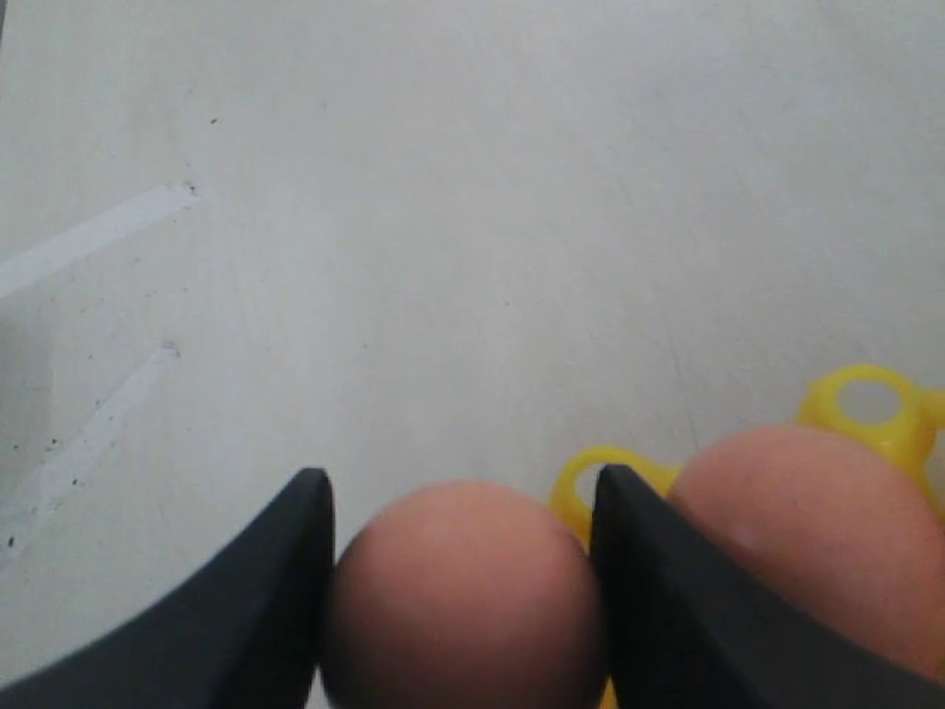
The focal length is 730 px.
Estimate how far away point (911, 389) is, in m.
0.12
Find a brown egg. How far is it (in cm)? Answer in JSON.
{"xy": [464, 598], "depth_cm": 9.1}
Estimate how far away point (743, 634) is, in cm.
7.2
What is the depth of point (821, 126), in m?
0.22
